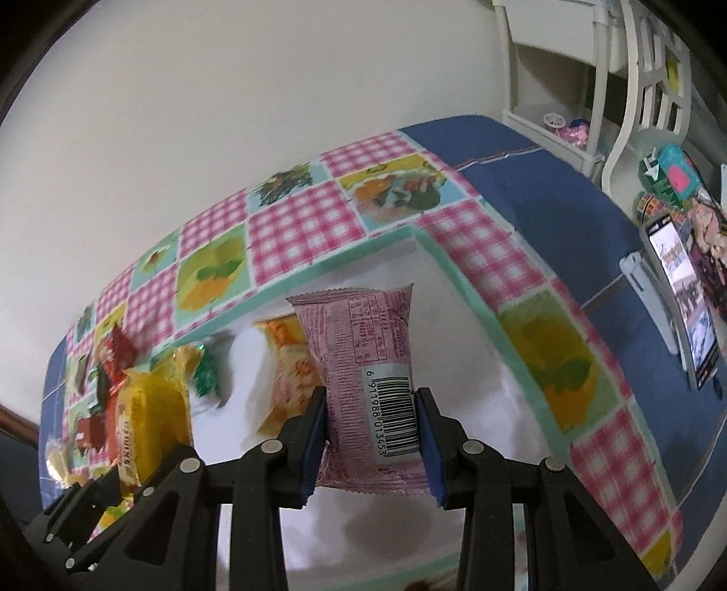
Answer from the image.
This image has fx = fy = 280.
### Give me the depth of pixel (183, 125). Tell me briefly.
Roughly 261 mm from the viewpoint.

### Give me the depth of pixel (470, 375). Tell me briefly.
Roughly 183 mm from the viewpoint.

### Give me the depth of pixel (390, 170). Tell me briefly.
Roughly 316 mm from the viewpoint.

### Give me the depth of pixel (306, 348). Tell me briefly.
Roughly 176 mm from the viewpoint.

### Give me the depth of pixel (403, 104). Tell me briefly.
Roughly 354 mm from the viewpoint.

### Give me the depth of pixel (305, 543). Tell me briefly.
Roughly 147 mm from the viewpoint.

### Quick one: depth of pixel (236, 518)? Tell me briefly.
Roughly 47 mm from the viewpoint.

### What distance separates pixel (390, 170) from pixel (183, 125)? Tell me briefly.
Roughly 313 mm in a straight line.

